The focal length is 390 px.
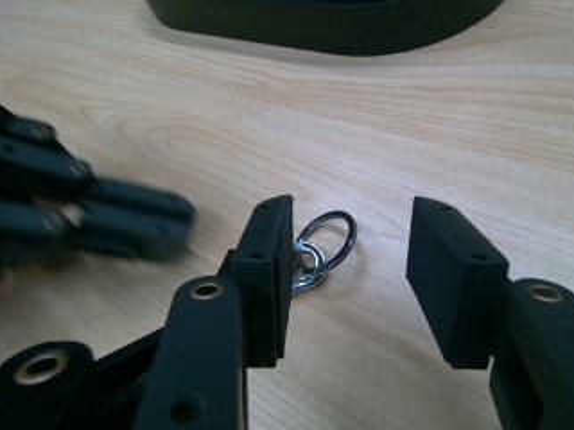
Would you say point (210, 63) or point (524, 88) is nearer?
point (524, 88)

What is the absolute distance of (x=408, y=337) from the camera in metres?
0.129

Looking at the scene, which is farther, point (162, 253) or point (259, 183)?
point (259, 183)

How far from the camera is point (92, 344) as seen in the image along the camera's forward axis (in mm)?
169

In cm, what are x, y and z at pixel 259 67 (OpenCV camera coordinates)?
(-1.7, -9.2, 24.5)

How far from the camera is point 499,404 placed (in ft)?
0.218

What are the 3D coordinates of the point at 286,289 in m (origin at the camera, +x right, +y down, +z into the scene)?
(0.000, 0.016, 0.084)

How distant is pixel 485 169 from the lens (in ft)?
0.507

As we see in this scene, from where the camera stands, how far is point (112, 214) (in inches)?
6.01

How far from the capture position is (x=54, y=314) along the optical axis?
7.30 inches

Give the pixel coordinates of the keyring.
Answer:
(330, 244)

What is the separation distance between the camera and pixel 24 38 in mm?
395

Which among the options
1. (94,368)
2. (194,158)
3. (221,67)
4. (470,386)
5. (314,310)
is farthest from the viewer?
(221,67)

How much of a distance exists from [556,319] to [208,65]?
0.833ft

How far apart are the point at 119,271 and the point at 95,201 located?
0.042m

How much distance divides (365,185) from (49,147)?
13.2cm

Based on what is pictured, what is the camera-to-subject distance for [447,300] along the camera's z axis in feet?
0.253

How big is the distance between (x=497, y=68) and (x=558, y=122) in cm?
4.4
